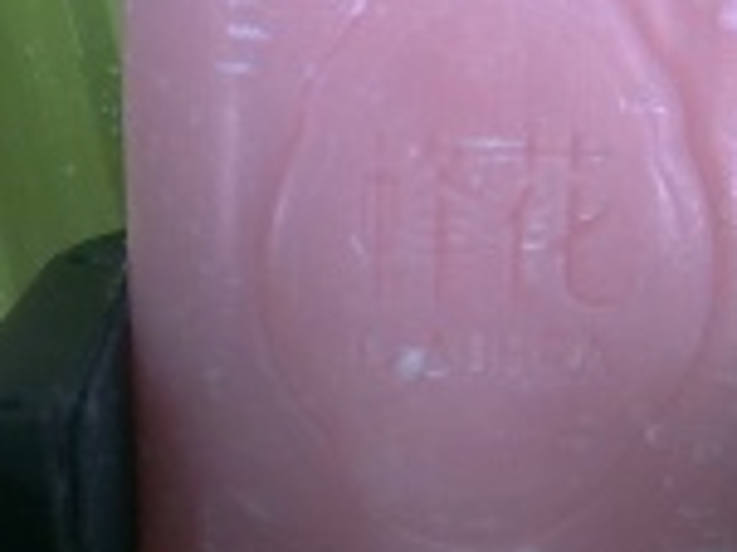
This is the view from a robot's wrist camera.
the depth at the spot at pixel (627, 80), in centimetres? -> 6.8 centimetres.
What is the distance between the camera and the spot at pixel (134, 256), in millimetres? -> 74 millimetres.
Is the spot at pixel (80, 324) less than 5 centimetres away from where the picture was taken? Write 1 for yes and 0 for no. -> 0
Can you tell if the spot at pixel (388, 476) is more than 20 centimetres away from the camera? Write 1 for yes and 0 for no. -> 0
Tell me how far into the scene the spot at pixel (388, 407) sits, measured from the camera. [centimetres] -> 7.3 centimetres.
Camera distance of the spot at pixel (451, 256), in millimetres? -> 71 millimetres.
